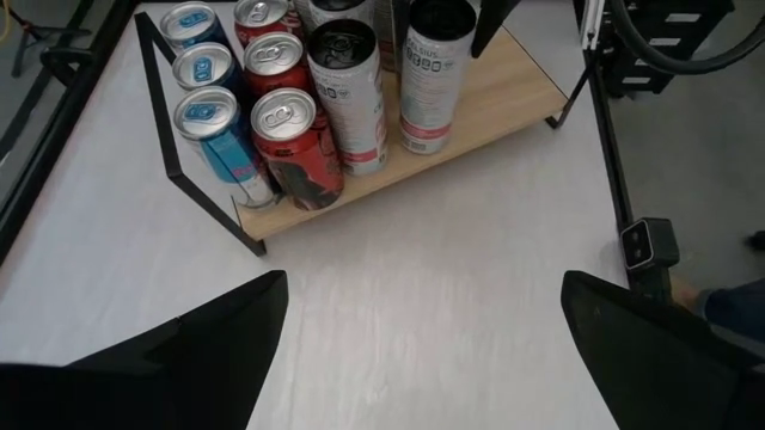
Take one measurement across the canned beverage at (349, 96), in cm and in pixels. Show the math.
Actual span ≈ 5.1 cm
Edge pixels: (321, 100), (381, 93)
Span in the image = √((381 − 321)² + (100 − 93)²) = 60 px
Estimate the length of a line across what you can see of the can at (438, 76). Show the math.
Actual span ≈ 5.3 cm
Edge pixels: (402, 71), (461, 80)
Span in the image = √((461 − 402)² + (80 − 71)²) = 60 px
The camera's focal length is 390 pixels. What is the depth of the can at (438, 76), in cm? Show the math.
Distance from the camera = focal length × actual span / span in the image = 390 × 5.3 / 60 = 34.5 cm
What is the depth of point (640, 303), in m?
0.08
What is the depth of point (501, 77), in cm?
47.7
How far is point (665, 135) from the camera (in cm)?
144.8
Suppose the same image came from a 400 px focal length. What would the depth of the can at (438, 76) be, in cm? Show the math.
Distance from the camera = focal length × actual span / span in the image = 400 × 5.3 / 60 = 35.3 cm
